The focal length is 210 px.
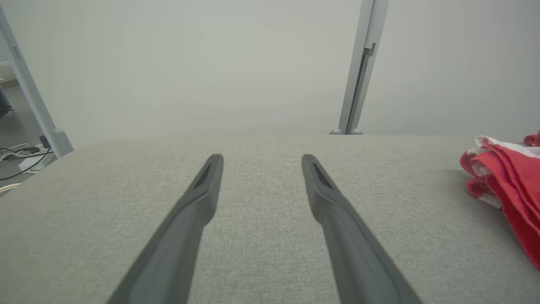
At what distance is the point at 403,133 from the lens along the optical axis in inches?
28.22

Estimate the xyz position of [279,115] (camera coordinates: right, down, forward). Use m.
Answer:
(0.034, -0.105, 0.684)

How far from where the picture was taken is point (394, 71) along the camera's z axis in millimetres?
610

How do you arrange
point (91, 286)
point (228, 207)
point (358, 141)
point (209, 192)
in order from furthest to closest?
1. point (358, 141)
2. point (228, 207)
3. point (91, 286)
4. point (209, 192)

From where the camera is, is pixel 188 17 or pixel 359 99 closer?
pixel 188 17

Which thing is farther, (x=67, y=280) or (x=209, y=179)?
(x=67, y=280)

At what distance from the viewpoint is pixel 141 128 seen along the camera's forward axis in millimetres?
711

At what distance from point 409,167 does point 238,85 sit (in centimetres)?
49.8

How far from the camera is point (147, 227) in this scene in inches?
8.17

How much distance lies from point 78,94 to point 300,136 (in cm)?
73.2

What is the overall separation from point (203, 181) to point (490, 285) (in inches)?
9.22

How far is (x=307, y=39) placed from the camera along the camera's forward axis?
0.57 m

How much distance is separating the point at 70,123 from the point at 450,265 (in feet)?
3.33

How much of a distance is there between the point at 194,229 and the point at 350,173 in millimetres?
247

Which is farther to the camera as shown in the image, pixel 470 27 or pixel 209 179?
pixel 470 27

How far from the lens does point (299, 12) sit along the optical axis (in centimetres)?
53.3

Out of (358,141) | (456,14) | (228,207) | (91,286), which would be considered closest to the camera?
(91,286)

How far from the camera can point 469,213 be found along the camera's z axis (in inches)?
8.37

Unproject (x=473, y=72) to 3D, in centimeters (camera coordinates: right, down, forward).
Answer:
(62.6, -22.9, 60.7)

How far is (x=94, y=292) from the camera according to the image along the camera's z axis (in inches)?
6.12

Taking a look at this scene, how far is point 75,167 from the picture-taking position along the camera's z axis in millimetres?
318

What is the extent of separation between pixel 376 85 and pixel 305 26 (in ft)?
0.92

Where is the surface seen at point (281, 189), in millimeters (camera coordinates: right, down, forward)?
(15, 51, 250)
